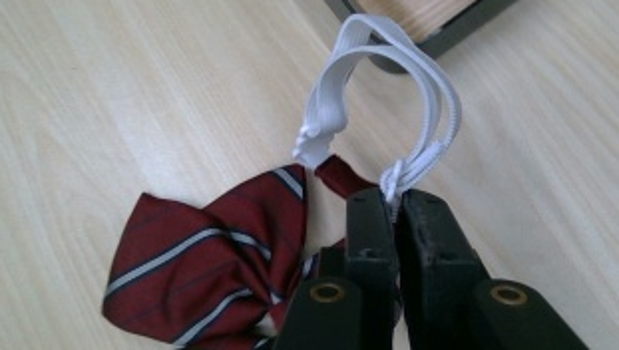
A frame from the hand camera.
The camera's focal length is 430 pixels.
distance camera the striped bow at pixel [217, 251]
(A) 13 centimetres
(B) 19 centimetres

(B)

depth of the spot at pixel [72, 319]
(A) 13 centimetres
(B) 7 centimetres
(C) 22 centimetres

(C)

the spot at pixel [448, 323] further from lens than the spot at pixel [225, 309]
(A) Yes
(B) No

(B)

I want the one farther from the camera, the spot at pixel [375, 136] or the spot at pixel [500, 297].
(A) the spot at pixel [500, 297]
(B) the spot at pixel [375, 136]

(B)

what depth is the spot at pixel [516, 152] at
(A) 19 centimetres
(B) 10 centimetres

(A)

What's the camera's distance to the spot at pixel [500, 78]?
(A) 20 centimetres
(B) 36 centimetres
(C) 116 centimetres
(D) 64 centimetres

(A)

